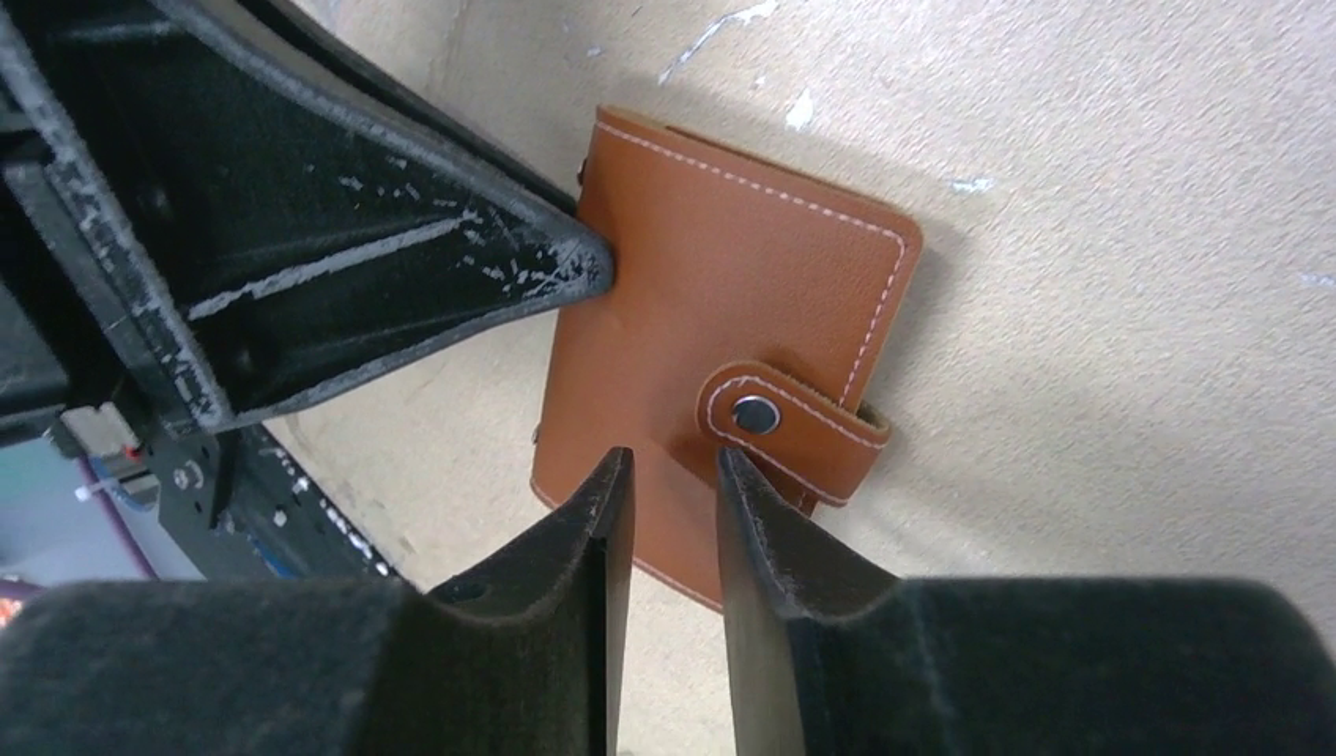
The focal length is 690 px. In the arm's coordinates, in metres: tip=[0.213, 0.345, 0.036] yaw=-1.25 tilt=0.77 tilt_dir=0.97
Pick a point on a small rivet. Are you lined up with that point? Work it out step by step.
Small rivet: at (753, 408)
Going straight down, the gripper lands at: (695, 444)
Error right in the picture ≈ 0.016 m
Error up in the picture ≈ 0.013 m
Picture right, in the arm's axes = (cos(yaw), sin(yaw)) = (cos(-1.25), sin(-1.25)) = (0.315, -0.949)
Picture up, in the arm's axes = (-sin(yaw), cos(yaw)) = (0.949, 0.315)
Move = error right × picture right + error up × picture up = 0.016 × (0.315, -0.949) + 0.013 × (0.949, 0.315) = (0.017, -0.011) m
New position = tip + move = (0.213, 0.345) + (0.017, -0.011) = (0.230, 0.334) m
Distance to move = √(0.017² + (-0.011)²) = 0.02025 m
Lined up (within 0.02 m)? 0.02025 ≥ 0.02, so no
